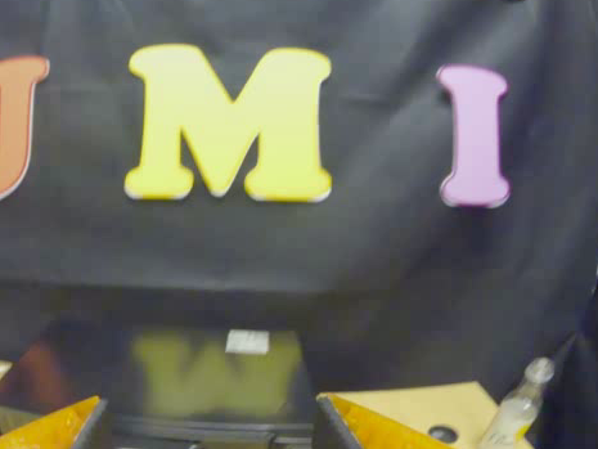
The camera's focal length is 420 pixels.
1. From the point at (396, 28), how far is the toaster oven @ (166, 426), in meters? Answer in JSON.
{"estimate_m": 0.801}
2. Tell me the distance between the point at (374, 180) and the point at (413, 447). (in meters) Answer in JSON.
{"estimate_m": 0.651}
3. Judging by depth only, is the point at (557, 185) nearer to the viewer than the toaster oven @ (166, 426)? Answer in JSON.
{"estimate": false}
4. I want to know how far the point at (171, 421) is from the camera. (in meters) Answer in JSON.
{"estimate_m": 0.316}
